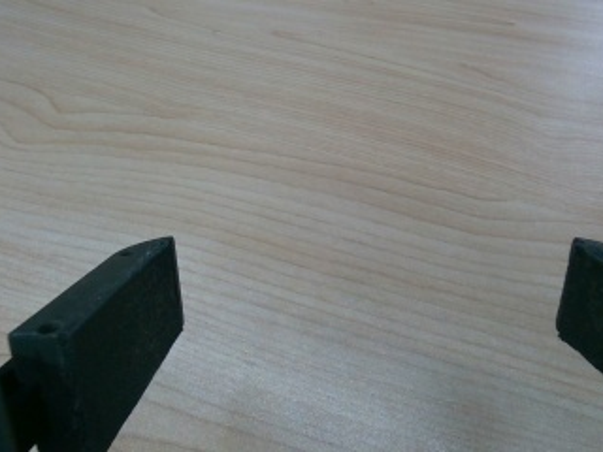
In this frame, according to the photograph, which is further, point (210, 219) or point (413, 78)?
point (413, 78)

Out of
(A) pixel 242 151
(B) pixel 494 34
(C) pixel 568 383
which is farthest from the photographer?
(B) pixel 494 34

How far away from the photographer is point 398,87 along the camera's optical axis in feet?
0.708

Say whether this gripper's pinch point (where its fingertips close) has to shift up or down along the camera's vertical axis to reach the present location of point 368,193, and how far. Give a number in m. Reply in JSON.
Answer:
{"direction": "up", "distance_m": 0.020}

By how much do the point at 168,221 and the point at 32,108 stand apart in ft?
0.379

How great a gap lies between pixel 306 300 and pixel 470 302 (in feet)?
0.189

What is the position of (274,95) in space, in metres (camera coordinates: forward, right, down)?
(0.217, -0.014, -0.069)

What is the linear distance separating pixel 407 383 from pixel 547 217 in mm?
91

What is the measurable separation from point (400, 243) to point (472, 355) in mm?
48

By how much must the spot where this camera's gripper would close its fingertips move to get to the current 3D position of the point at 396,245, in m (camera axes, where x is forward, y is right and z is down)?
(0.044, 0.019, 0.001)

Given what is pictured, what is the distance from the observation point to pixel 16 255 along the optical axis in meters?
0.164

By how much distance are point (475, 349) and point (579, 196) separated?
8.8cm

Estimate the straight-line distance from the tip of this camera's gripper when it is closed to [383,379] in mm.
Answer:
45

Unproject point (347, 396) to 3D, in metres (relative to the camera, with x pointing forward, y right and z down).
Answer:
(0.124, 0.014, 0.052)

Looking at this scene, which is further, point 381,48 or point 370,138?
point 381,48

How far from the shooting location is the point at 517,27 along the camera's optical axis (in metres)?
0.249

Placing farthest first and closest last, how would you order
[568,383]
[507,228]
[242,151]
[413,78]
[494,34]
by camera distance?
1. [494,34]
2. [413,78]
3. [242,151]
4. [507,228]
5. [568,383]

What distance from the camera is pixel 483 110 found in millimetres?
201

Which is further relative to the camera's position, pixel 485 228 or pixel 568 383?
pixel 485 228

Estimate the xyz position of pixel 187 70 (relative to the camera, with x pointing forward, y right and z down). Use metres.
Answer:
(0.235, -0.064, -0.087)

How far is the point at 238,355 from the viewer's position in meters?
0.135

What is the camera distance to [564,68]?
0.720 feet

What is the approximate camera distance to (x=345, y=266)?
15.2 centimetres

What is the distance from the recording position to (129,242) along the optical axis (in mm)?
165

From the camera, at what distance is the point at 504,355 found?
5.03 inches

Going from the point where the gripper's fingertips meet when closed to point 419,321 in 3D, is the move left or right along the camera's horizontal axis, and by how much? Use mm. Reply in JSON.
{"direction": "right", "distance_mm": 23}

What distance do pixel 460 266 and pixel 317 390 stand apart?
0.069 meters
